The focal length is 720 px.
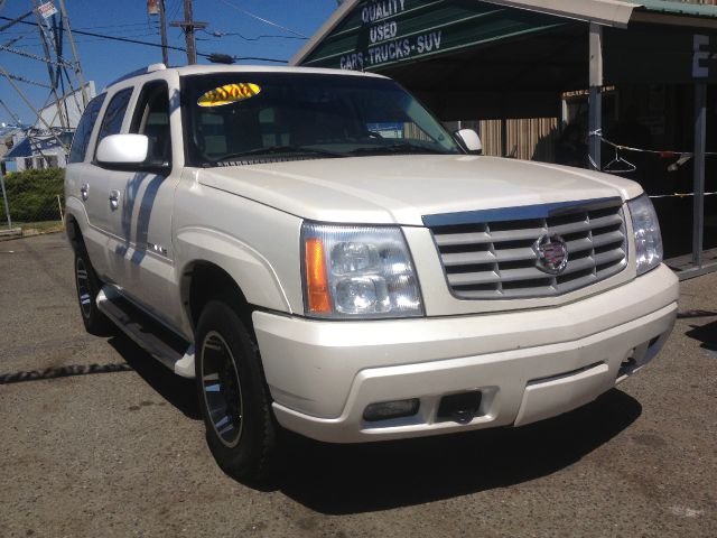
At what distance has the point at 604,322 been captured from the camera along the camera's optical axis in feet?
9.41

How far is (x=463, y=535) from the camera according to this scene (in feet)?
9.02

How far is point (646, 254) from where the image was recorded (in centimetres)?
333

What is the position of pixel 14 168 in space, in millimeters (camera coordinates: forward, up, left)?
(48312, 6749, 23188)

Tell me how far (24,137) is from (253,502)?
43.1 meters

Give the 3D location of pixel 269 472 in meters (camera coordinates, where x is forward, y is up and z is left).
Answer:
(3.02, -0.86, 0.38)

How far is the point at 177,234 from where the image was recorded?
3.45 meters

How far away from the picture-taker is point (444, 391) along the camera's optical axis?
8.34ft

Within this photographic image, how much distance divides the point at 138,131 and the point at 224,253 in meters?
1.95

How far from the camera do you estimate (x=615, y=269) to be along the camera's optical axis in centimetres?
310

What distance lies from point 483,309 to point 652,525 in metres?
1.09

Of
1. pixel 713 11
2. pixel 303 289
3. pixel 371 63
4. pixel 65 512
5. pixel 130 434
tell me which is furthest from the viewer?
pixel 371 63

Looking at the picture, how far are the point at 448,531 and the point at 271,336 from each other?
1029mm

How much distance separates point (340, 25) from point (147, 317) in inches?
288

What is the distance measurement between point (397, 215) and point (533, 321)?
652 millimetres

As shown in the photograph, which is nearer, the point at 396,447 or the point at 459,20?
the point at 396,447

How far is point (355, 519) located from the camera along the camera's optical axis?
2.91 meters

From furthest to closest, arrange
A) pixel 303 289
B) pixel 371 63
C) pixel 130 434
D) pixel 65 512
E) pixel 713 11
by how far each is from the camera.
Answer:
pixel 371 63 → pixel 713 11 → pixel 130 434 → pixel 65 512 → pixel 303 289

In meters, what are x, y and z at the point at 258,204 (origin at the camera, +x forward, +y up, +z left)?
(2.87, 0.26, 0.40)

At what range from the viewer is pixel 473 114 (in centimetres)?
1225

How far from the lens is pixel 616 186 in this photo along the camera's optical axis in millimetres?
3289

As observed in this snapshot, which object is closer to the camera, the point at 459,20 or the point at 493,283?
the point at 493,283

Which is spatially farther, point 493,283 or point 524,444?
point 524,444
